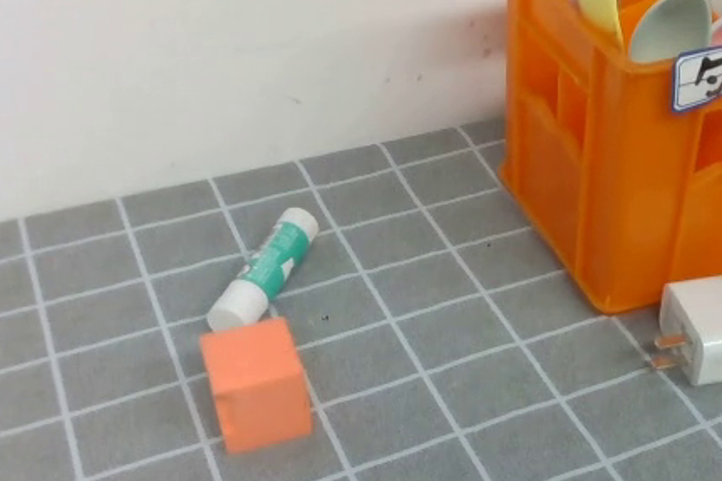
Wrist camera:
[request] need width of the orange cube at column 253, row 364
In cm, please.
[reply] 3.6 centimeters.
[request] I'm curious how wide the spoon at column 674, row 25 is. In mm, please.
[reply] 32 millimeters.
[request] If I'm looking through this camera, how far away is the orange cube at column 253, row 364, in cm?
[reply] 40.7 centimeters.
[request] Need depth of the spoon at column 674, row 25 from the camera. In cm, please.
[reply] 40.3 centimeters.
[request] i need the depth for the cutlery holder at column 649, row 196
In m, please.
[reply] 0.445 meters.
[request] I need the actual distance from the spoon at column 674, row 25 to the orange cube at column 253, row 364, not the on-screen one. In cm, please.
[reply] 21.5 centimeters.
